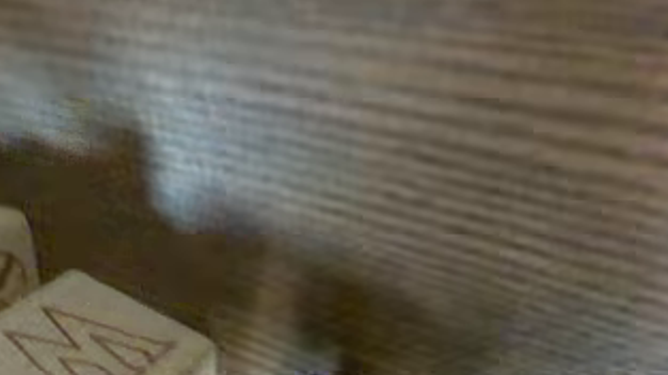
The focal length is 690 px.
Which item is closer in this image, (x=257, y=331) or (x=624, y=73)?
(x=624, y=73)

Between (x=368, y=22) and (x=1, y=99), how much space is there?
0.215 feet

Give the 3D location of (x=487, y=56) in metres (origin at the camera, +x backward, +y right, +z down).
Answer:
(-0.078, 0.016, -0.014)

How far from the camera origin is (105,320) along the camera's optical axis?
0.100m

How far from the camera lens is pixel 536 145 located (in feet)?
0.260

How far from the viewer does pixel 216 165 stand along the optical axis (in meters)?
0.097

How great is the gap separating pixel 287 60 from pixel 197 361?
4.5cm

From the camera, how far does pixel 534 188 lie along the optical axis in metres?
0.081

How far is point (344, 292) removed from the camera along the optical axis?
0.095m

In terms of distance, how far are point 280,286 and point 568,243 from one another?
0.126 feet

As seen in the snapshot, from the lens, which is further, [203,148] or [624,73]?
[203,148]

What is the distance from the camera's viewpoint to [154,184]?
10.2cm

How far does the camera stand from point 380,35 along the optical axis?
3.22 inches

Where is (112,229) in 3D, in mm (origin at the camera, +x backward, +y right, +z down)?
(-108, -36, 7)

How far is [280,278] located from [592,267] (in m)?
0.040

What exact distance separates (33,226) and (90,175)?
0.062 ft

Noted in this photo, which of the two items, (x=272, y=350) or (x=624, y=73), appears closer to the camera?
(x=624, y=73)

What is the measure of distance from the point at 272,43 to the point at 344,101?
0.039ft

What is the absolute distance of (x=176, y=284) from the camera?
0.107m

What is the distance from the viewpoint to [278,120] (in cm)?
9.1

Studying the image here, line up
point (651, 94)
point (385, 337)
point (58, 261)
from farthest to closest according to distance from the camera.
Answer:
point (58, 261) > point (385, 337) > point (651, 94)

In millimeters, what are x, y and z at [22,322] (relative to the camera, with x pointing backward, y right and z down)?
(-94, -45, 20)

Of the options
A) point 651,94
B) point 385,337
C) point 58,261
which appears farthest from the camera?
point 58,261
